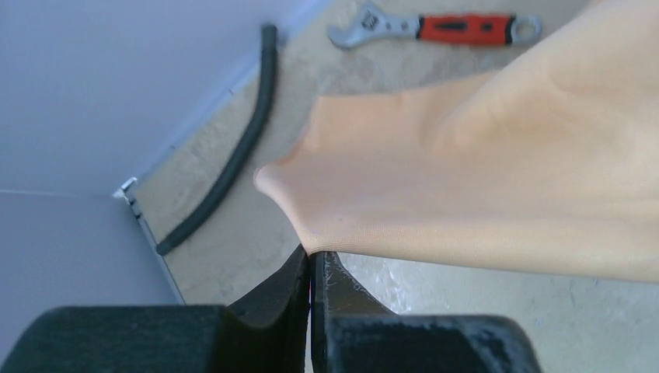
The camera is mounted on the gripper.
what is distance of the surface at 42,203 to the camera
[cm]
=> 49.3
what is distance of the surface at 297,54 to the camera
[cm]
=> 47.6
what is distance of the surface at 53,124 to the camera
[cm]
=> 41.9
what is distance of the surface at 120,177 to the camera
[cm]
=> 57.1
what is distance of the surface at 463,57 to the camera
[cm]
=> 39.7
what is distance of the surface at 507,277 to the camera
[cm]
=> 36.8
